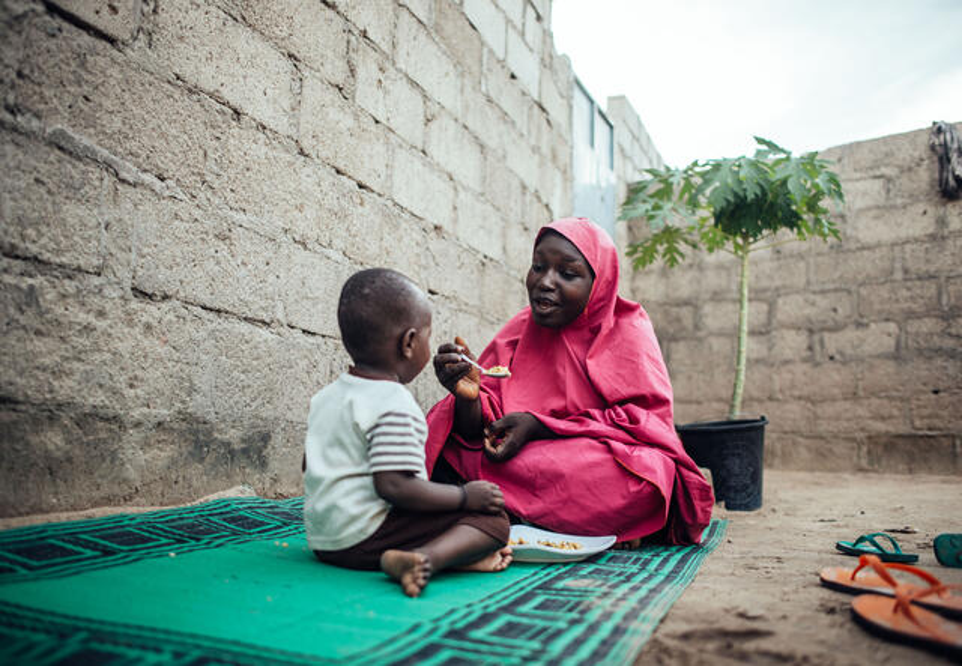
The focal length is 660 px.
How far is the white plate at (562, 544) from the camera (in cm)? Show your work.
Endpoints: (509, 531), (614, 544)
Real span ≈ 33.9 cm
Span in pixels = √((614 − 509)² + (544 − 531)²) = 106 px
Distance from the camera = focal length × real span ÷ span in pixels = 660 × 33.9 ÷ 106 = 211.1 cm
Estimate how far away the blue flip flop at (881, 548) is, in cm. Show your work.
Endpoints: (836, 542), (918, 556)
Real span ≈ 29.7 cm
Span in pixels = √((918 − 836)² + (556 − 542)²) = 83 px
Distance from the camera = focal length × real span ÷ span in pixels = 660 × 29.7 ÷ 83 = 236.2 cm
